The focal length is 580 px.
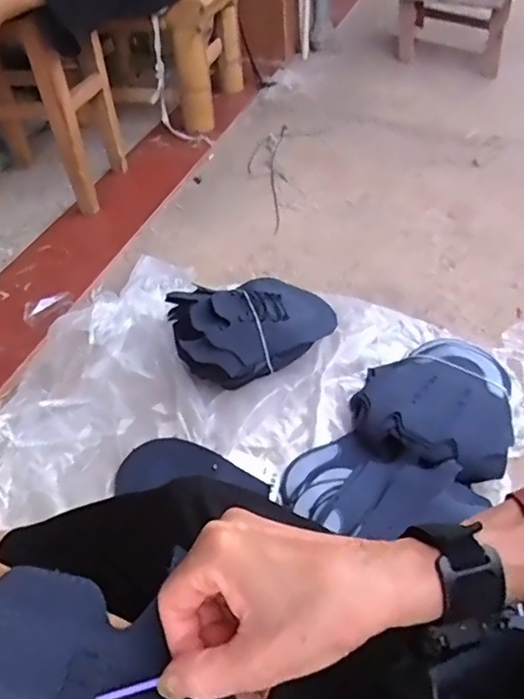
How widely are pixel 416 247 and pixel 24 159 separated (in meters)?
0.975

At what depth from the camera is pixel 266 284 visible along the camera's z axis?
1.006 metres

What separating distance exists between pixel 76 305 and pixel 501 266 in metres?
0.830

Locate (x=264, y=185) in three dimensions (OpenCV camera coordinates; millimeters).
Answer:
(5, -383, 1334)

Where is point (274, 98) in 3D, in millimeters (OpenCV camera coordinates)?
(34, -695, 1572)

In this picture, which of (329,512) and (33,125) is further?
(33,125)

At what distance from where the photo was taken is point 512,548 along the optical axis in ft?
1.014

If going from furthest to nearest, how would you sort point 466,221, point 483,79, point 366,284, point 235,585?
point 483,79 > point 466,221 > point 366,284 > point 235,585

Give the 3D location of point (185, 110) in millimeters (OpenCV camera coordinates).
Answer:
(-197, -615, 1457)

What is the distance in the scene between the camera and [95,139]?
4.278 feet

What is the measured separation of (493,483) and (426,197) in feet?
2.410

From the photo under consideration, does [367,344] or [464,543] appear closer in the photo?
[464,543]

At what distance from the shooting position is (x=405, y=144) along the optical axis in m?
1.458

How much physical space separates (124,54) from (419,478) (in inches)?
57.27

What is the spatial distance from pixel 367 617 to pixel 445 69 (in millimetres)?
1843

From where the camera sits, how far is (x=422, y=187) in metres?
1.366

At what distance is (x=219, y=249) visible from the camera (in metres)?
1.202

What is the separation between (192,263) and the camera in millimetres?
1178

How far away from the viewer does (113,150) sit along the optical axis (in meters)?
1.321

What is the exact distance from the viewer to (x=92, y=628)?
32.3 cm

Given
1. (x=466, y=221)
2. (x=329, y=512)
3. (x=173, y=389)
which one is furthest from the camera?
(x=466, y=221)

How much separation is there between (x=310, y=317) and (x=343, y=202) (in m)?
0.478
